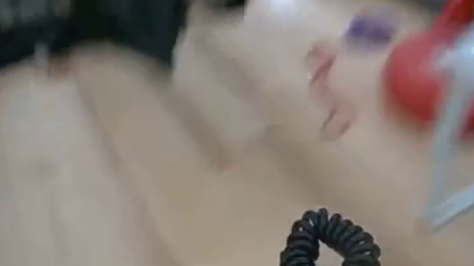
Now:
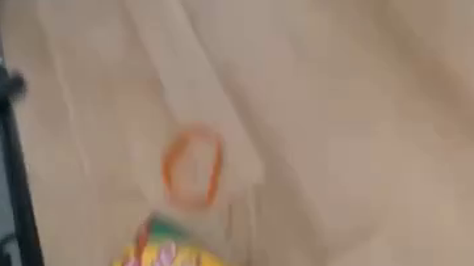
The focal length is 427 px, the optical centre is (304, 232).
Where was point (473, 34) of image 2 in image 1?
[211, 249]
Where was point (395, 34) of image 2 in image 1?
[147, 243]
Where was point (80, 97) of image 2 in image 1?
out of view
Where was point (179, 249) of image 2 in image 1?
out of view
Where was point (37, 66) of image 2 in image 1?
out of view
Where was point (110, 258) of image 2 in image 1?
out of view
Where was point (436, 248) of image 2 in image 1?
out of view
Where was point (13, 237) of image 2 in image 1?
out of view
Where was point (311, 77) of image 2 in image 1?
out of view
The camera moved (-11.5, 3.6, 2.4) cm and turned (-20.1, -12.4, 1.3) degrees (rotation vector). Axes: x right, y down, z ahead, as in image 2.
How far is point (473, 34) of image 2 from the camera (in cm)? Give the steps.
Match in image 1: (211, 249)
Lens distortion: small
Without the rotation = (211, 249) rotated by (20.1, 12.4, -1.3) degrees = (302, 97)
Disparity in x = 302 - 473 = -171 px
Pixels from centre = 302 - 304 = -2 px
Depth = (focal length × move right - pixels from centre × move ahead) / disparity = (427 × (-11.5) - (-2) × 2.4) / (-171) = (-4910.5 - (-4.8)) / (-171) = -4905.7 / (-171) = 28.7 cm
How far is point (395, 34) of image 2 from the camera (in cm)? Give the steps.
Match in image 1: (147, 243)
Lens distortion: small
Without the rotation = (147, 243) rotated by (20.1, 12.4, -1.3) degrees = (240, 94)
Disparity in x = 240 - 395 = -155 px
Pixels from centre = 240 - 304 = -64 px
Depth = (focal length × move right - pixels from centre × move ahead) / disparity = (427 × (-11.5) - (-64) × 2.4) / (-155) = (-4910.5 - (-153.6)) / (-155) = -4756.9 / (-155) = 30.7 cm
